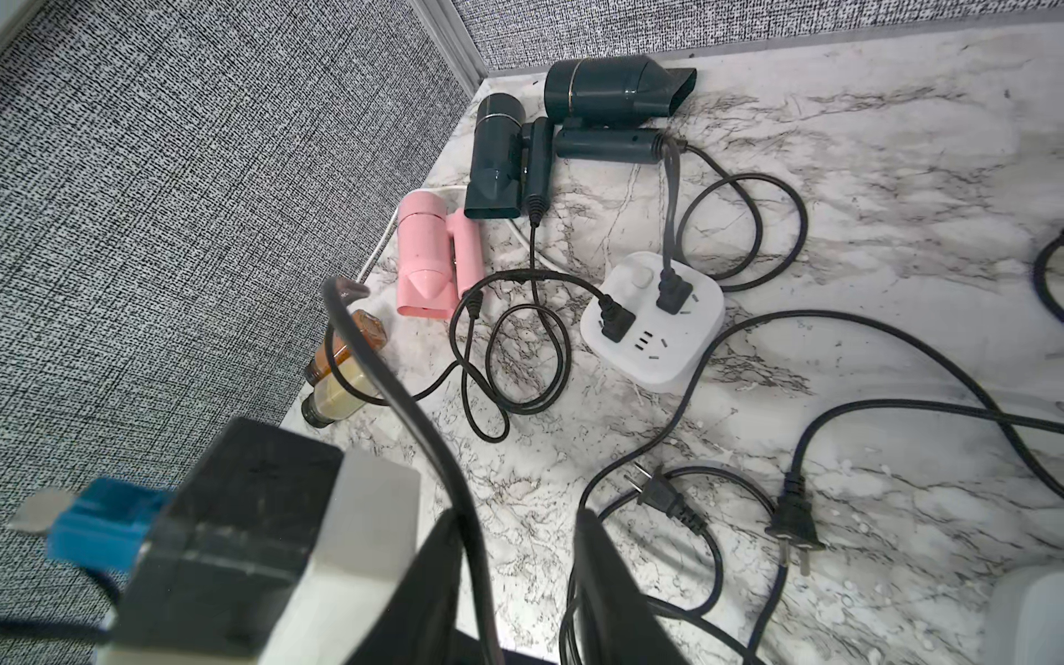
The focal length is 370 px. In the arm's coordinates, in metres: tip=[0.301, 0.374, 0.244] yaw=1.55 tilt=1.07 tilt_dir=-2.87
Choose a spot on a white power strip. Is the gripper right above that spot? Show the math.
White power strip: pixel (655, 356)
Going straight down, the gripper lands at: (669, 551)
Error right in the picture ≈ 0.019 m (measured in the arm's xy plane; from this camera angle, the point appears left of the landing spot)
Error up in the picture ≈ 0.126 m
Picture right, in the arm's axes = (cos(yaw), sin(yaw)) = (cos(1.55), sin(1.55)) = (0.021, 1.000)
Picture up, in the arm's axes = (-sin(yaw), cos(yaw)) = (-1.000, 0.021)
Move = error right · picture right + error up · picture up = 0.019 · (0.021, 1.000) + 0.126 · (-1.000, 0.021) = (-0.126, 0.022) m
Target = tip + move = (0.301, 0.374) + (-0.126, 0.022) = (0.175, 0.396) m
Length of the move = √((-0.126)² + 0.022²) = 0.128 m
Lined up (within 0.02 m)? 0.128 ≥ 0.02, so no
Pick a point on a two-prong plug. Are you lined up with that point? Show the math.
Two-prong plug: pixel (792, 527)
Going straight down, the gripper lands at: (669, 551)
Error right in the picture ≈ 0.078 m
Error up in the picture ≈ 0.012 m
Picture right, in the arm's axes = (cos(yaw), sin(yaw)) = (cos(1.55), sin(1.55)) = (0.021, 1.000)
Picture up, in the arm's axes = (-sin(yaw), cos(yaw)) = (-1.000, 0.021)
Move = error right · picture right + error up · picture up = 0.078 · (0.021, 1.000) + 0.012 · (-1.000, 0.021) = (-0.010, 0.078) m
Target = tip + move = (0.301, 0.374) + (-0.010, 0.078) = (0.291, 0.452) m
Length of the move = √((-0.010)² + 0.078²) = 0.079 m
Lined up (within 0.02 m)? 0.079 ≥ 0.02, so no
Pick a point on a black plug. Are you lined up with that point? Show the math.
Black plug: pixel (674, 289)
Going straight down, the gripper lands at: (669, 551)
Error right in the picture ≈ 0.045 m
Error up in the picture ≈ 0.162 m
Picture right, in the arm's axes = (cos(yaw), sin(yaw)) = (cos(1.55), sin(1.55)) = (0.021, 1.000)
Picture up, in the arm's axes = (-sin(yaw), cos(yaw)) = (-1.000, 0.021)
Move = error right · picture right + error up · picture up = 0.045 · (0.021, 1.000) + 0.162 · (-1.000, 0.021) = (-0.161, 0.048) m
Target = tip + move = (0.301, 0.374) + (-0.161, 0.048) = (0.140, 0.422) m
Length of the move = √((-0.161)² + 0.048²) = 0.168 m
Lined up (within 0.02 m)? 0.168 ≥ 0.02, so no
